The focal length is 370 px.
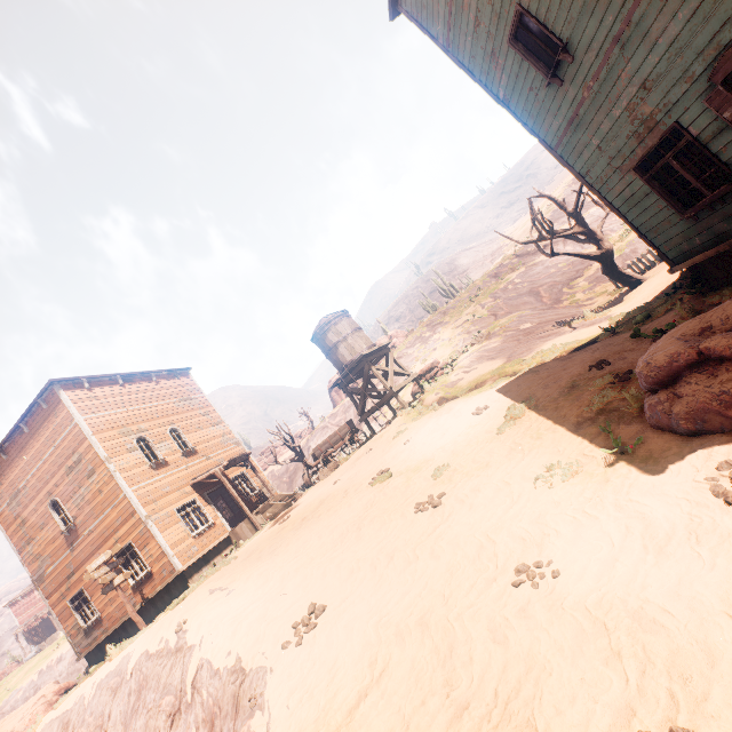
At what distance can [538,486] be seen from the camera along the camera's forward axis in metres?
5.71

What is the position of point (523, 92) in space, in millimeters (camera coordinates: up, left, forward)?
(6485, -3723, 8664)

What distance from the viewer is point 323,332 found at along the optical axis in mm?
19188

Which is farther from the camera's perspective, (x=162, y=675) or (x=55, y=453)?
(x=55, y=453)

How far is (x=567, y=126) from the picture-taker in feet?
27.2

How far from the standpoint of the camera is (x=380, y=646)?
4.69m

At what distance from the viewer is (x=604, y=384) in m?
7.55

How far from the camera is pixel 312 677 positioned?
16.4 feet

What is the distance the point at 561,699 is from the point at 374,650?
2.54 meters

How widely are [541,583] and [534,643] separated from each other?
71cm

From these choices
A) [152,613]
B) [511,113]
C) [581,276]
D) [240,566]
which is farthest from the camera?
[581,276]

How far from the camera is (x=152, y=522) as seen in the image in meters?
15.6

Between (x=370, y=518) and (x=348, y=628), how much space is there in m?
3.33

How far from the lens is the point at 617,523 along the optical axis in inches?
161

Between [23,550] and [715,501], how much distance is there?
25.8 meters

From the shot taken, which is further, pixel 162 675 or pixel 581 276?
pixel 581 276

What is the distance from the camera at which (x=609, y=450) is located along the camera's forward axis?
5.45 m

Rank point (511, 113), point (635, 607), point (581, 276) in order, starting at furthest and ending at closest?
point (581, 276) → point (511, 113) → point (635, 607)

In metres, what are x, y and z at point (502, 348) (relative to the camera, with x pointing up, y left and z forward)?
(0.90, -6.91, 18.50)

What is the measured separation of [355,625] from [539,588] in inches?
113

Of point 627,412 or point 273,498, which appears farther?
point 273,498

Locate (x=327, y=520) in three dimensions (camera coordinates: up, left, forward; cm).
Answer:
(-439, 109, 1037)

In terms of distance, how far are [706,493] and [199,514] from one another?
1911cm
